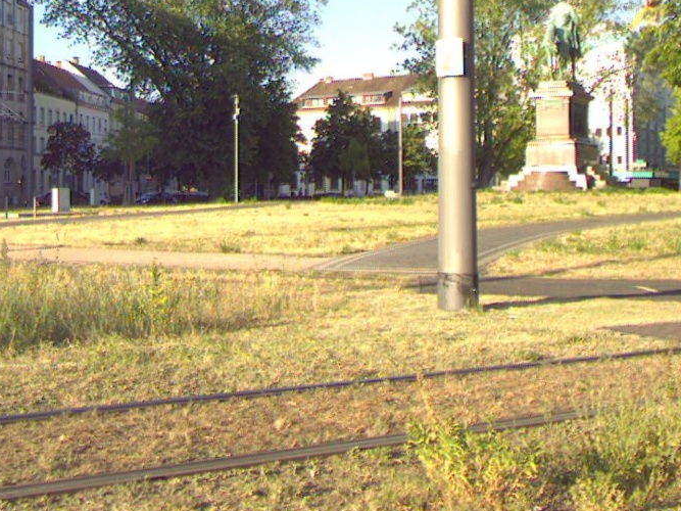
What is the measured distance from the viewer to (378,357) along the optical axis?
8.67 meters

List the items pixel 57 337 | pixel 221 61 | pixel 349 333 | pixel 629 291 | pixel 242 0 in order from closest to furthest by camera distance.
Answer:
1. pixel 57 337
2. pixel 349 333
3. pixel 629 291
4. pixel 221 61
5. pixel 242 0

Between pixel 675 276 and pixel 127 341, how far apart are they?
11.2 metres

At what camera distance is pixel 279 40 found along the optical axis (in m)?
70.6

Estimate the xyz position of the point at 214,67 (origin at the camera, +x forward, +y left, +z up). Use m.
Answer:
(64.04, 8.00, 11.57)

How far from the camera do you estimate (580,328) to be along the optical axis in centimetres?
1098

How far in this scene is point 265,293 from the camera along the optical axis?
12.5m

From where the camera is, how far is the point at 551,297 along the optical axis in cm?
1320

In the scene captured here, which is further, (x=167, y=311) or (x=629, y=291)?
(x=629, y=291)

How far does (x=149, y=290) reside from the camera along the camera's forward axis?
1011 cm

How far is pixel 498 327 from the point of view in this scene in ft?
34.8

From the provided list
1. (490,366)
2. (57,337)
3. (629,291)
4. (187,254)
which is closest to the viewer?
(490,366)

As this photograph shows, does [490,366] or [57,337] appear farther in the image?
[57,337]

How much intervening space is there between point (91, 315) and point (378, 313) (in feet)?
10.4

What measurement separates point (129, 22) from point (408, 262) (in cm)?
5147

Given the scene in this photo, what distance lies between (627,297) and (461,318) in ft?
11.3

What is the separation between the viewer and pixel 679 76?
4248cm

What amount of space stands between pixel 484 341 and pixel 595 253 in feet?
34.9

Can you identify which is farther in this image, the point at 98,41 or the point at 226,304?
the point at 98,41

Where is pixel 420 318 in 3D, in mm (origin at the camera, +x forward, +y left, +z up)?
(10922, -761, -611)

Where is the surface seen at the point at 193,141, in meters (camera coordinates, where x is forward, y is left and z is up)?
(67.96, 9.95, 7.42)

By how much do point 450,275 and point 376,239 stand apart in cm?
1024

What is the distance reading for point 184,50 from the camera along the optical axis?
63834 millimetres
